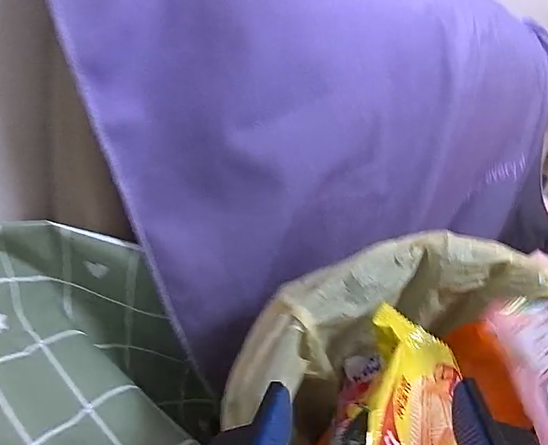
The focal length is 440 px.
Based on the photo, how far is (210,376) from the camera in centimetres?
26.5

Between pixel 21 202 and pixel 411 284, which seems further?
pixel 21 202

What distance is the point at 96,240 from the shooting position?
0.25m

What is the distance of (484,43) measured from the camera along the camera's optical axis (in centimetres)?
41.5

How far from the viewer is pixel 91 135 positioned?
232mm

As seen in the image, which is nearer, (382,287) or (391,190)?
(382,287)

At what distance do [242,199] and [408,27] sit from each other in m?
0.18

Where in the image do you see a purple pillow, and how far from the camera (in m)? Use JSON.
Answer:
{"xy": [302, 83], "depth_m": 0.244}

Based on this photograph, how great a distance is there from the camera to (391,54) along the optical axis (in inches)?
11.02

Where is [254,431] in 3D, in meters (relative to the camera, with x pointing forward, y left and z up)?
(0.093, 0.006, -0.047)

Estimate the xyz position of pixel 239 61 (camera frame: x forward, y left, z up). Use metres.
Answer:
(0.231, 0.022, 0.088)

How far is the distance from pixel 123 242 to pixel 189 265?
4.5 cm

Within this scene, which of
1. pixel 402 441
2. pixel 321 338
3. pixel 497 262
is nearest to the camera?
pixel 402 441

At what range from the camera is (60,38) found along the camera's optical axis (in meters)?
0.20

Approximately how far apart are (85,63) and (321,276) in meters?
0.17

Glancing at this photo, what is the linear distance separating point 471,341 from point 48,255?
26.2 cm

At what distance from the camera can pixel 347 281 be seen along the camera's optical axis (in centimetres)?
20.4

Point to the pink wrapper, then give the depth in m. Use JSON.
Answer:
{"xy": [531, 339], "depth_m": 0.191}

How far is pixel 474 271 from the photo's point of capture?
8.83 inches
